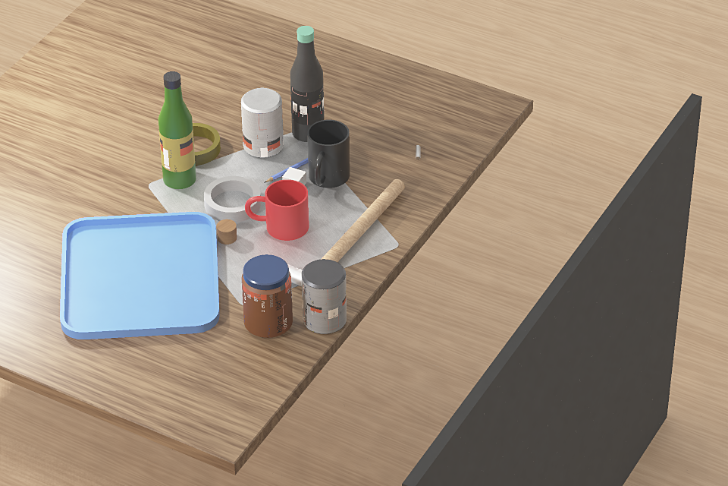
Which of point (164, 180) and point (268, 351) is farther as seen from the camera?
point (164, 180)

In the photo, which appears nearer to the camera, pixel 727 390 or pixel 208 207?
pixel 208 207

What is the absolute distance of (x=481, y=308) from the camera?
5.030m

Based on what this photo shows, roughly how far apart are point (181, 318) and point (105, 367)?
0.545 feet

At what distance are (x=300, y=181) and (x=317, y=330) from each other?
38.0 centimetres

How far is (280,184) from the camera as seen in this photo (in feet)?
13.604

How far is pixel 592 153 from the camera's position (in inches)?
213.42

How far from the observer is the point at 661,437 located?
4.741 metres

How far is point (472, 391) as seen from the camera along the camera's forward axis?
3683mm

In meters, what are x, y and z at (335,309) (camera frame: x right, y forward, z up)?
(-0.047, 3.925, -0.110)

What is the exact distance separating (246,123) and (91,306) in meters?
0.486

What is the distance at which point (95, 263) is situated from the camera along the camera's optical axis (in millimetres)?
4093

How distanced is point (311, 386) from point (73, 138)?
816 millimetres

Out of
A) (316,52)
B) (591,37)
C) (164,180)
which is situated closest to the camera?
(164,180)

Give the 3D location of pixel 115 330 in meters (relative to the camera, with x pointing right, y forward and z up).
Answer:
(-0.415, 3.946, -0.146)

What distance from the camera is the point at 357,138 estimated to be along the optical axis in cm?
435.5

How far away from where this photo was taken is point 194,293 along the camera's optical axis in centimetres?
403.4

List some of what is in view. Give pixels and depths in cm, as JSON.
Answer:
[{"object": "mug", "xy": [283, 209], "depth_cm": 409.4}, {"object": "bottle", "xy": [176, 136], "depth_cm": 416.8}]
